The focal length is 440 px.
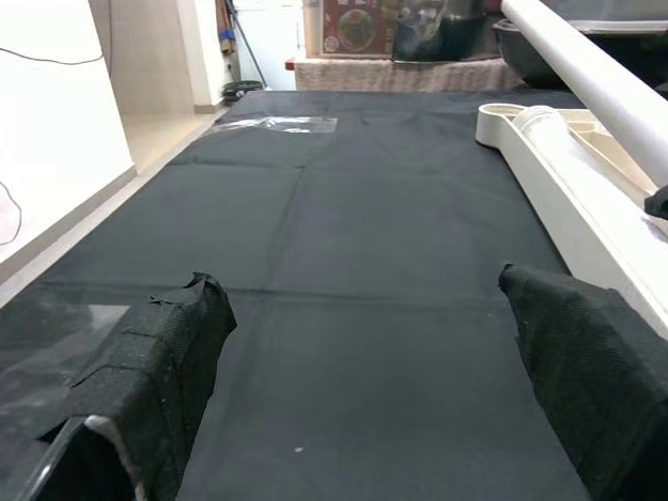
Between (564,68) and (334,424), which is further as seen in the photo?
(564,68)

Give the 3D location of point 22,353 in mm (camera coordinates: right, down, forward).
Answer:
(-152, 50, 216)

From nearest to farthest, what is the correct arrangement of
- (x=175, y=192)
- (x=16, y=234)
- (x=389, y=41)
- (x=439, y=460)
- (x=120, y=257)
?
(x=439, y=460) < (x=120, y=257) < (x=175, y=192) < (x=389, y=41) < (x=16, y=234)

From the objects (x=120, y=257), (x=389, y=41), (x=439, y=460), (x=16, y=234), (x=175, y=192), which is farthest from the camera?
(x=16, y=234)

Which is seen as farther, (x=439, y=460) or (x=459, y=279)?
(x=459, y=279)

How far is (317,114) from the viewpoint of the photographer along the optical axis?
0.585 meters

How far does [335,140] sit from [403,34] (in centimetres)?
57.1

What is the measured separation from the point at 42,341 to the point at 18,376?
23 millimetres

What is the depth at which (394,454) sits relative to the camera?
0.547 feet

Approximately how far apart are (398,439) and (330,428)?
2.7cm

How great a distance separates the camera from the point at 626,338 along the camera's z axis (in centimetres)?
6.6

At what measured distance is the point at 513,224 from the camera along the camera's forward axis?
32.0 centimetres

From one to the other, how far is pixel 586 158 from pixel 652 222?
94mm

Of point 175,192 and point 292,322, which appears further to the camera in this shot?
point 175,192

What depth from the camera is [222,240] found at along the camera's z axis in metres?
0.305

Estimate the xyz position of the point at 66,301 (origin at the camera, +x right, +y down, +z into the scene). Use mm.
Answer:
(-152, 29, 251)

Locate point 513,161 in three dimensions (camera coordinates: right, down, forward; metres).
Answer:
(0.161, -0.079, 0.392)

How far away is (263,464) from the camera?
0.163 m

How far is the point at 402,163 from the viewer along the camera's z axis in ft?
1.390

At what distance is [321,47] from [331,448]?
989 mm

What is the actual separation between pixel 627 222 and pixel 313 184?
23.3 cm

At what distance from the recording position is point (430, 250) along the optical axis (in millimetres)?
291

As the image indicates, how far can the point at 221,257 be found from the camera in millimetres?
285
